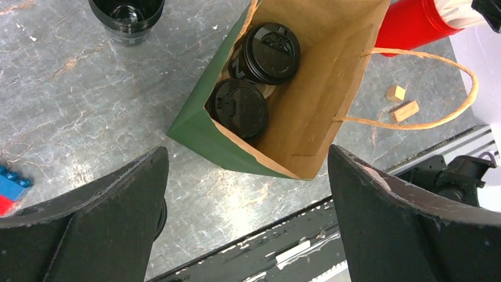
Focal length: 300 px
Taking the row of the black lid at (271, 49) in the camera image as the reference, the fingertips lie below it.
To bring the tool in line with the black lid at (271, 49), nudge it right.
